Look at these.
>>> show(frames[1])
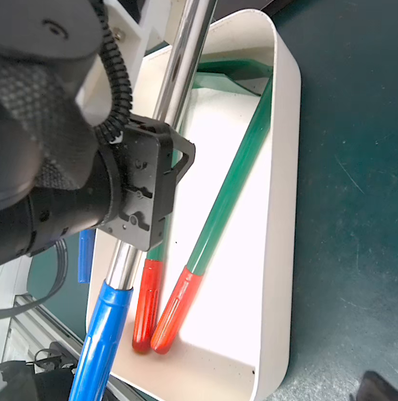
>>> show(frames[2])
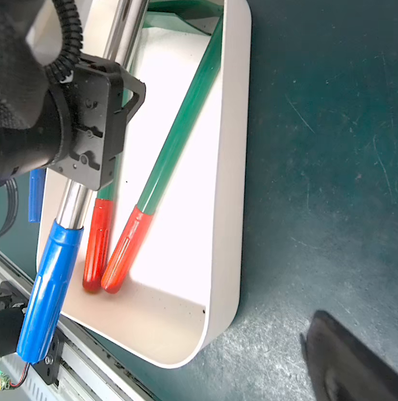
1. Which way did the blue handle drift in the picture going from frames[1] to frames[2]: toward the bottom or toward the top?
toward the top
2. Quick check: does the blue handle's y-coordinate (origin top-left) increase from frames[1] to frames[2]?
no
